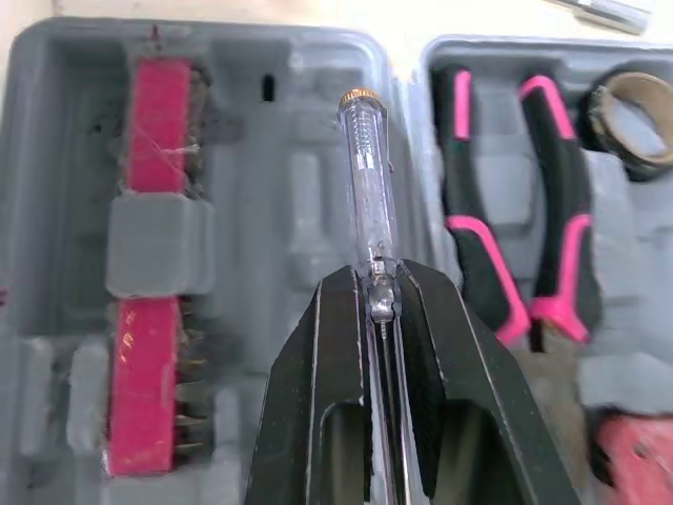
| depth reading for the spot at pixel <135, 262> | 4.6 in |
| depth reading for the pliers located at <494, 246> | 5.1 in |
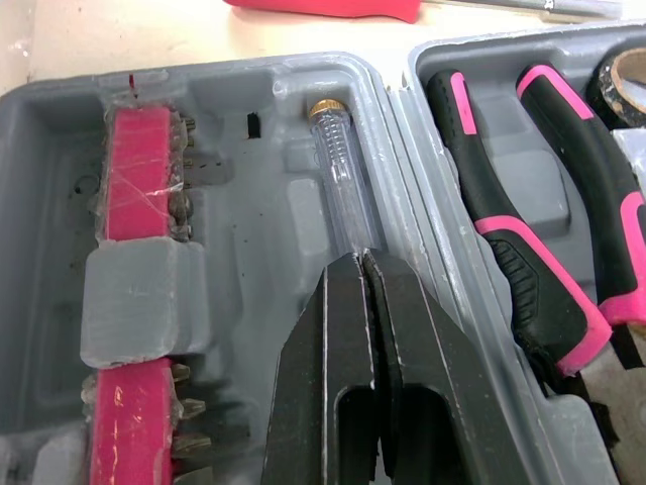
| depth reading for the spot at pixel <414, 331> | 2.6 in |
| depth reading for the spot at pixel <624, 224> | 4.2 in |
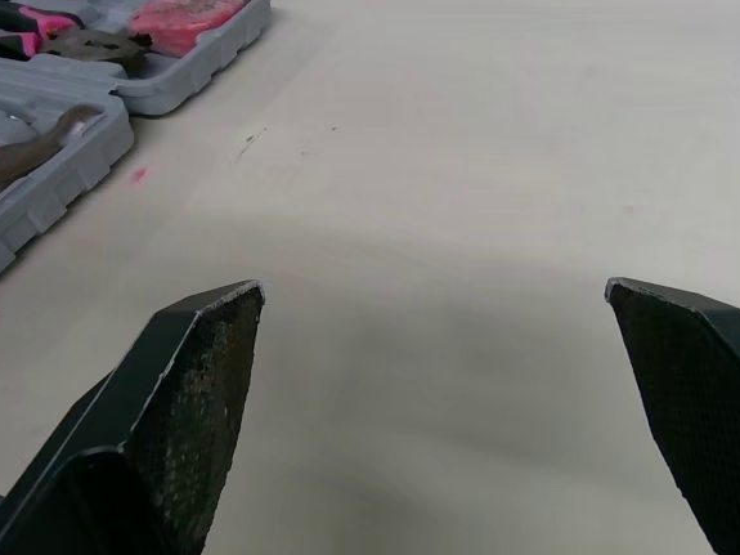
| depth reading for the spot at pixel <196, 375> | 2.8 in |
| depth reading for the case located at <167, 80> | 9.0 in |
